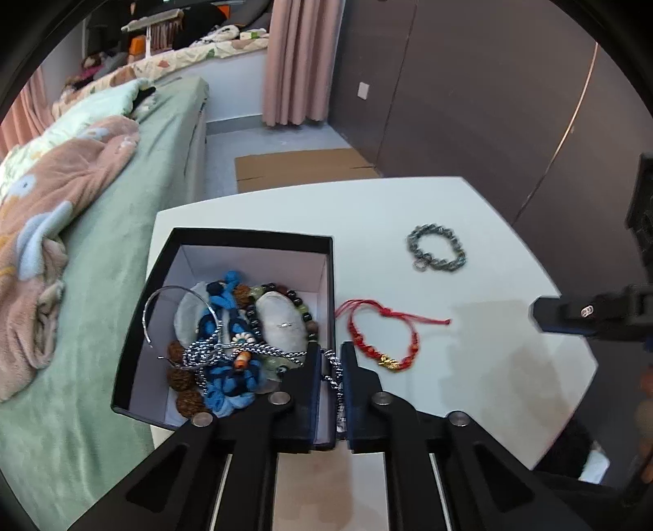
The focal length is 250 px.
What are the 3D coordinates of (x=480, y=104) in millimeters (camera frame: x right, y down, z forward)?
(463, -547, 514)

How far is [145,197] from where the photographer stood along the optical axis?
25.5 cm

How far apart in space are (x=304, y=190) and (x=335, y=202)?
4.0 centimetres

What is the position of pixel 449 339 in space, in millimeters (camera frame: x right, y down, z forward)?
(98, 45, 184)

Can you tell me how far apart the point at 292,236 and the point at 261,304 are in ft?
0.15

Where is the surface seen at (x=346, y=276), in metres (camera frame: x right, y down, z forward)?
(0.015, -0.007, 0.207)

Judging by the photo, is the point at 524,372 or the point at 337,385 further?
the point at 524,372

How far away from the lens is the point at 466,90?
1.743 ft

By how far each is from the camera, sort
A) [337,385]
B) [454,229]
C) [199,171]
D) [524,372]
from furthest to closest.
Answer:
[199,171], [454,229], [524,372], [337,385]

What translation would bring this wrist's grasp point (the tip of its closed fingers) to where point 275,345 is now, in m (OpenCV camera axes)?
(-0.029, -0.001, 0.003)

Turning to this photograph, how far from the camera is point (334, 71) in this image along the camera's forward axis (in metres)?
1.19

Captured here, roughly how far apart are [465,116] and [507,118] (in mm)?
165

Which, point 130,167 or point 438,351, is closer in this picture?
point 438,351

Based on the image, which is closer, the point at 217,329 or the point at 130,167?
the point at 217,329

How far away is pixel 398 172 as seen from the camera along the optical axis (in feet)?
3.30

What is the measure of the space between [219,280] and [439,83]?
95.8 centimetres

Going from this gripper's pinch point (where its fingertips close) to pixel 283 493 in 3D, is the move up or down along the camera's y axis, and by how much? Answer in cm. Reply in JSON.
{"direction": "down", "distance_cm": 8.8}

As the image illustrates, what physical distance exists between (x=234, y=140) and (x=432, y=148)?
112.8cm

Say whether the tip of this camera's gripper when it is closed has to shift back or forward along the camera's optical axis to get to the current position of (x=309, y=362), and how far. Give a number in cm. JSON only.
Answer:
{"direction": "back", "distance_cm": 3.1}

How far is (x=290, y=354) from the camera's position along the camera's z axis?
0.439 feet

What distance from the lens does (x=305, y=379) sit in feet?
0.29

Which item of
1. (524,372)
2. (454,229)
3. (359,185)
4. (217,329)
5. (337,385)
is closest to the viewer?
(337,385)

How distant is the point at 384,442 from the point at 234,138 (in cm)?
165.0

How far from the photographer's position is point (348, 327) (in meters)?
0.18

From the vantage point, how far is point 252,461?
50 mm

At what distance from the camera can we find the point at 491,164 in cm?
57.4

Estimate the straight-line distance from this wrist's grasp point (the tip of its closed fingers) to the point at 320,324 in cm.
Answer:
2.8
